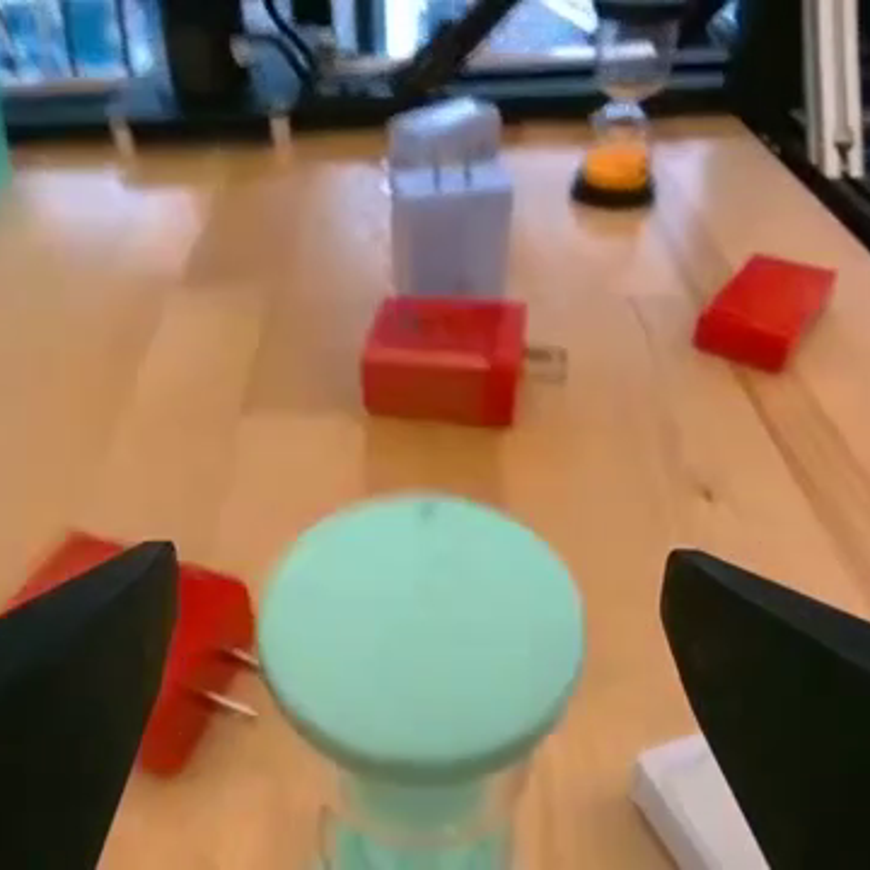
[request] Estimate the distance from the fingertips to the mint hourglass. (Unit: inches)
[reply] It measures 0.3 in.
